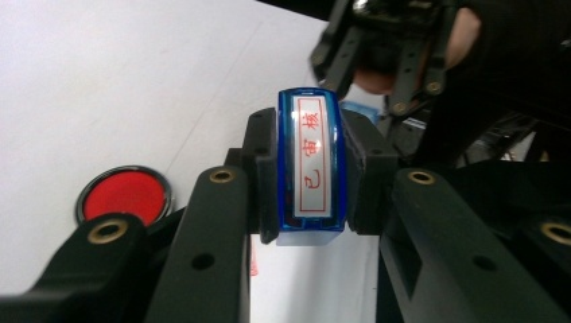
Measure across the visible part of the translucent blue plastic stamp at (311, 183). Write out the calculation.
Actual size ≈ 5.9 cm
Edges: (311, 88), (311, 244)
Size in pixels = 244 - 88 = 156 px
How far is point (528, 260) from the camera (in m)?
0.061
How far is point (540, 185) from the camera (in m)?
0.324
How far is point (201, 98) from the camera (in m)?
0.322
